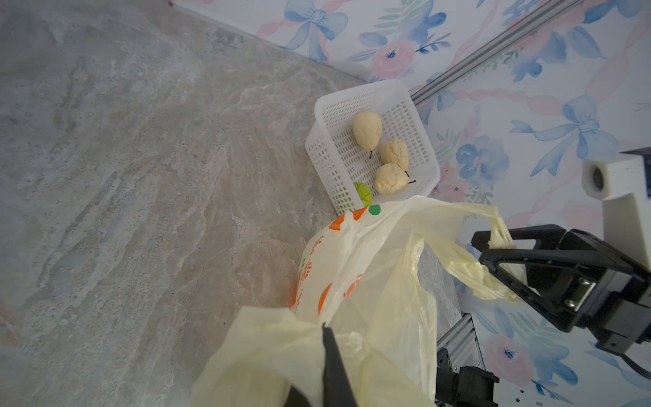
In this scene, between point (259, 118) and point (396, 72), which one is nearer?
point (259, 118)

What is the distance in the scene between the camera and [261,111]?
43.1cm

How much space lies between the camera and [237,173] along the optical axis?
37.6cm

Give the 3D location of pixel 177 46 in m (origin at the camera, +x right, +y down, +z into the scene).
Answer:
(-0.227, -0.238, 0.361)

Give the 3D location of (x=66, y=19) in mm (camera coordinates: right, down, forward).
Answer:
(-318, -221, 285)

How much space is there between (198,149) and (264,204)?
127 mm

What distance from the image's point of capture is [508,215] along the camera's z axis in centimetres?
65.6

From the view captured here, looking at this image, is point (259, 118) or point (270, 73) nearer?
point (259, 118)

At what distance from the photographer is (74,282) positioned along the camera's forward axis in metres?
0.243

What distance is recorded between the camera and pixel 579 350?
0.573 m

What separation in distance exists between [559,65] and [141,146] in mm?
904

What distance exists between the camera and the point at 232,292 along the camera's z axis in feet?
1.100

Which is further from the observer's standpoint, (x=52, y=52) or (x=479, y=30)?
(x=479, y=30)

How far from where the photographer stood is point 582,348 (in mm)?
568

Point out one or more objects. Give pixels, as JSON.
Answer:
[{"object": "white basket", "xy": [328, 113]}]

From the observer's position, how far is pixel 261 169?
404mm

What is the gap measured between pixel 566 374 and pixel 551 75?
72.3 centimetres

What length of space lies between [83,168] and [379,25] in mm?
600
